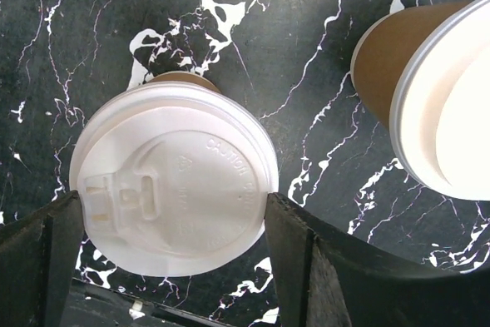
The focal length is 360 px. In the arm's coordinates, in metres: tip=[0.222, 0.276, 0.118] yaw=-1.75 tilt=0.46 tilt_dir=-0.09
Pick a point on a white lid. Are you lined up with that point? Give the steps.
White lid: at (172, 190)
Going straight down, the gripper lands at: (173, 199)
Gap right in the image ≈ 0.000 m
Gap up in the image ≈ 0.007 m
Image right, in the arm's axes = (cos(yaw), sin(yaw)) = (cos(-1.75), sin(-1.75)) = (-0.178, -0.984)
Image up, in the arm's axes = (-sin(yaw), cos(yaw)) = (0.984, -0.178)
Move = gap right × image right + gap up × image up = 0.000 × (-0.178, -0.984) + 0.007 × (0.984, -0.178) = (0.007, -0.001) m
Target = tip + move = (0.222, 0.276) + (0.007, -0.001) = (0.229, 0.275) m
Distance to move = √(0.007² + (-0.001)²) = 0.007 m
Lined up (within 0.02 m)? 0.007 < 0.02, so yes
